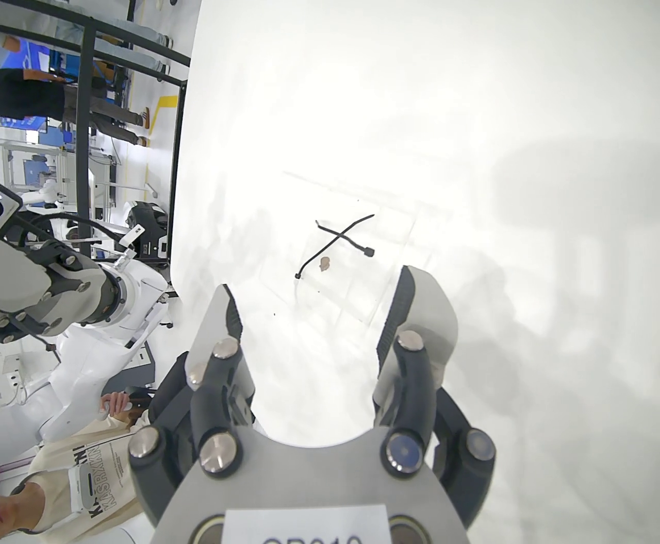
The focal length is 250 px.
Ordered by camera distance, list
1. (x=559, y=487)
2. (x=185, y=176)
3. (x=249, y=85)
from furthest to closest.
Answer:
(x=185, y=176), (x=249, y=85), (x=559, y=487)

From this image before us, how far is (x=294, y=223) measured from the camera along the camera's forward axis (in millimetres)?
239

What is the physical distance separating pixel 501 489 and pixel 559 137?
190mm

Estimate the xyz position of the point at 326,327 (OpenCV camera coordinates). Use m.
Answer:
(0.000, 0.063, 0.216)

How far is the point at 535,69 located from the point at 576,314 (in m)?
0.119

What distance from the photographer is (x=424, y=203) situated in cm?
15.4

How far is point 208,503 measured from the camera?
0.046 meters

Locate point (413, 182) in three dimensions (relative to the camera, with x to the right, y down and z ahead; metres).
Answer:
(0.055, -0.046, 0.158)

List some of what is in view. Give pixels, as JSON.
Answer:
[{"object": "clear tray", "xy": [384, 289]}]

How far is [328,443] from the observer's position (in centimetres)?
22.0

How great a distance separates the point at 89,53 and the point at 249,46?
570 millimetres

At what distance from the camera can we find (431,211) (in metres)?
0.151

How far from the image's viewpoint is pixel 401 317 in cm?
8.9

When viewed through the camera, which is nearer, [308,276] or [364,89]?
[364,89]

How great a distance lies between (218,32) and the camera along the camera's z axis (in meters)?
0.324

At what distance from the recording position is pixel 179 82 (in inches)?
32.55

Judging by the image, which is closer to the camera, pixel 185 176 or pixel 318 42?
pixel 318 42

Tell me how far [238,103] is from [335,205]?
206 mm
